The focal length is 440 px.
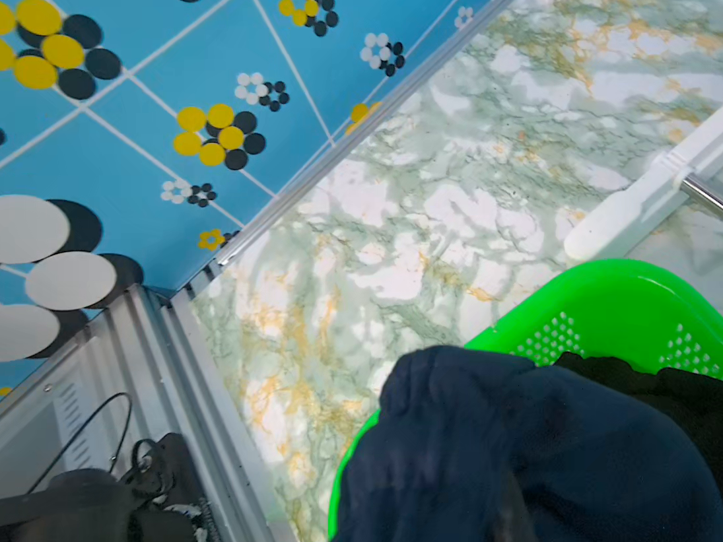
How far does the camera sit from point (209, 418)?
19.49 inches

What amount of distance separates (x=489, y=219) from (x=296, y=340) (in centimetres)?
23.2

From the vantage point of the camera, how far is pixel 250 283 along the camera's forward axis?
555mm

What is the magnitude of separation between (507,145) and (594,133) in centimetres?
9.4

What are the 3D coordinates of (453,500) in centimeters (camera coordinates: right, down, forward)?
(1.6, 3.7, 7.7)

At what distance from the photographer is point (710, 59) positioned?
39.1 cm

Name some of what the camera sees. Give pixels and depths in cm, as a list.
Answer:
- green basket (627,284): 26.3 cm
- navy shorts (489,475): 8.0 cm

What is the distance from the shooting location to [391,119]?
1.873 ft

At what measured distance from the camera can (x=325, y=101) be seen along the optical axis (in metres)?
0.618

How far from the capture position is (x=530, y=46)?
20.34 inches

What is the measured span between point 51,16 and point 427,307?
414 mm

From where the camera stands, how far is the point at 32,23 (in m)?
0.451

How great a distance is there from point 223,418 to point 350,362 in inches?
5.51

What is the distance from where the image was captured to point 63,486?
1.147ft

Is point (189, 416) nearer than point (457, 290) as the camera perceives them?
No

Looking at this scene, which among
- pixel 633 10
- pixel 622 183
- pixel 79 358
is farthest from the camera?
pixel 79 358

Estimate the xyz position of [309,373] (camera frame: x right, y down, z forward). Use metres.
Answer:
(-0.045, 0.094, 0.464)

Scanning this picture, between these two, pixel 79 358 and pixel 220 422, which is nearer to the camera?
pixel 220 422
